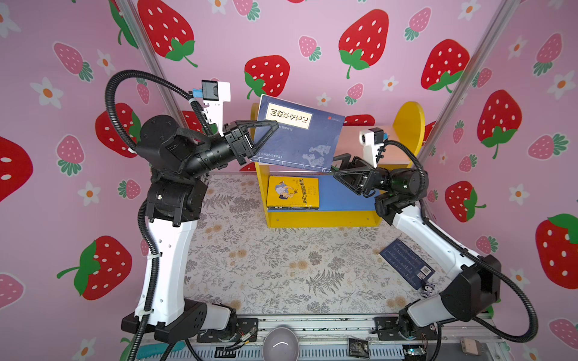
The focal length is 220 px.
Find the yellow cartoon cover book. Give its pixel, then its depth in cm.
(284, 193), 90.8 cm
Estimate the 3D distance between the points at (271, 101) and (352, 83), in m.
0.64
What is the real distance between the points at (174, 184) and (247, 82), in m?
0.69
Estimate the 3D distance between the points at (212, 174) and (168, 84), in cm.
95.1
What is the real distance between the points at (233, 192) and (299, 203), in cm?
44.8
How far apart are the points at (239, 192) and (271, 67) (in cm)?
60.7
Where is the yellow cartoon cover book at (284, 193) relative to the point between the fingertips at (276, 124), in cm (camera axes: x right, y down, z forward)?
-1.1, 13.7, 46.8
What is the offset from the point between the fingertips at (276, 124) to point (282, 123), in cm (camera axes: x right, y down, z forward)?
1.3, -0.2, 0.0
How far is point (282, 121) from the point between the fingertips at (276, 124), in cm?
1.5
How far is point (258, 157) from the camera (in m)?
0.45
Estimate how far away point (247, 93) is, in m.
0.94
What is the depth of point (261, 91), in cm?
93.1
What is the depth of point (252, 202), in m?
1.12
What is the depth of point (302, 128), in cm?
45.8
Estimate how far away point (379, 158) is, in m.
0.54
